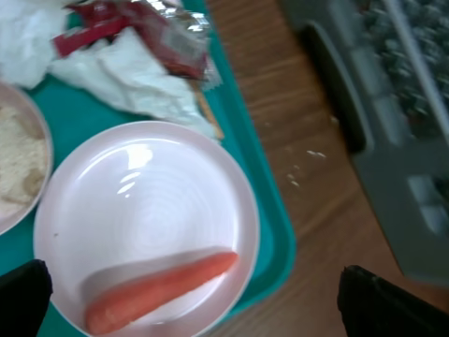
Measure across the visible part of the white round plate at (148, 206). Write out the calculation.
Physical span ≈ 18.6 cm
Opposite edges: (35, 229), (258, 229)
Apparent span = 258 − 35 = 223 px
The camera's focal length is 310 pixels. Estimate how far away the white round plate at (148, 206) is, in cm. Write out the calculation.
Depth = focal length × physical span ÷ apparent span = 310 × 18.6 ÷ 223 = 25.9 cm
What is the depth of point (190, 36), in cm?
22.7
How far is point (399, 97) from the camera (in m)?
0.276
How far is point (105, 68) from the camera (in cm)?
24.8
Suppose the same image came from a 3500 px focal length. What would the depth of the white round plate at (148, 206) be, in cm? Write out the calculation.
Depth = focal length × physical span ÷ apparent span = 3500 × 18.6 ÷ 223 = 291.9 cm
